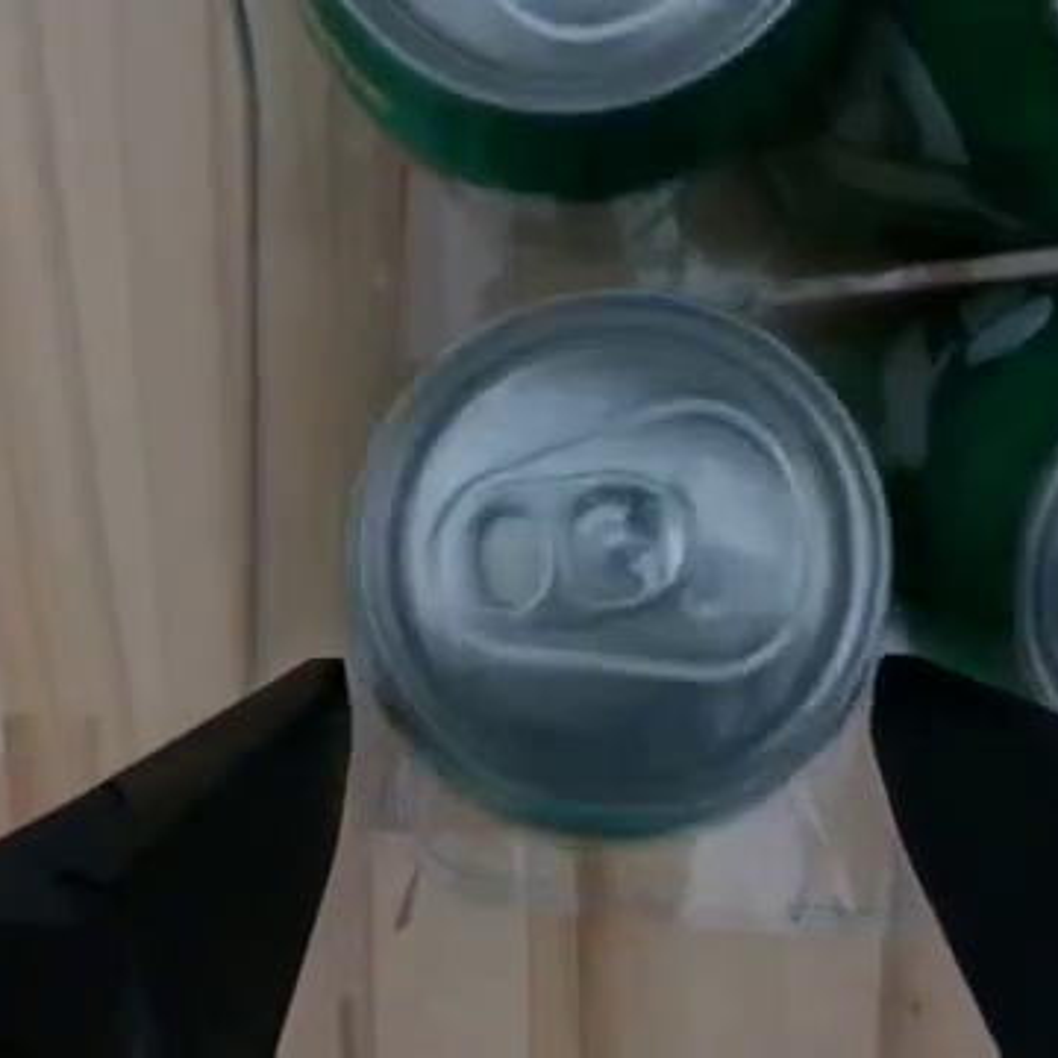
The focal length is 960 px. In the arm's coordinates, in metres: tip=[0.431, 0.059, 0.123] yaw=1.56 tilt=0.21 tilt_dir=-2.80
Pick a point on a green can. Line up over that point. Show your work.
Green can: pixel (551, 98)
Spot straight below the gripper: (598, 544)
Offset right in the picture ≈ -0.006 m
Offset up in the picture ≈ 0.065 m
Picture right, in the arm's axes = (cos(yaw), sin(yaw)) = (cos(1.56), sin(1.56)) = (0.011, 1.000)
Picture up, in the arm's axes = (-sin(yaw), cos(yaw)) = (-1.000, 0.011)
Move = offset right × picture right + offset up × picture up = -0.006 × (0.011, 1.000) + 0.065 × (-1.000, 0.011) = (-0.065, -0.005) m
New position = tip + move = (0.431, 0.059) + (-0.065, -0.005) = (0.366, 0.054) m
Length of the move = √((-0.065)² + (-0.005)²) = 0.065 m
Lined up before moving (within 0.02 m)? 0.065 ≥ 0.02, so no
